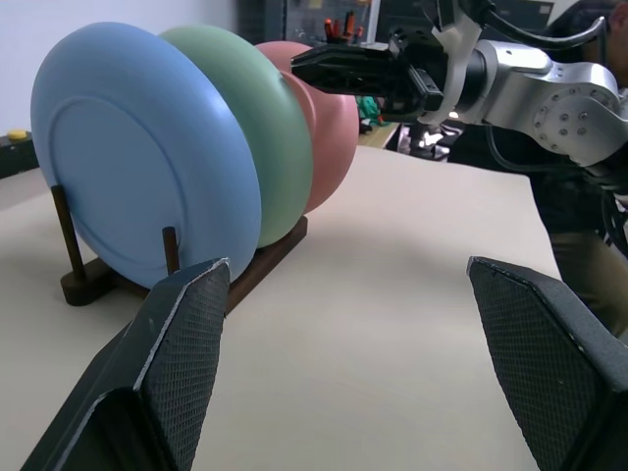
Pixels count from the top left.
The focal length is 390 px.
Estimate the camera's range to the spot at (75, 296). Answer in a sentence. The distance from the camera to the spot at (75, 296) comes out to 0.286 m.
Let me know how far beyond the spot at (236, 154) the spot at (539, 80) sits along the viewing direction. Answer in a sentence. Relative to the camera, the spot at (539, 80) is deeper than the spot at (236, 154) by 0.075 m.
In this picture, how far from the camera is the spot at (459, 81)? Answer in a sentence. From where the picture was taken, the spot at (459, 81) is about 0.283 m away.
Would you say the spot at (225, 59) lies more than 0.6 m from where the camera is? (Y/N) N
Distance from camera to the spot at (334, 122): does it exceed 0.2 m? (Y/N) Y
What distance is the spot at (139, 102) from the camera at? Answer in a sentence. From where the picture was taken, the spot at (139, 102) is about 0.201 m away.
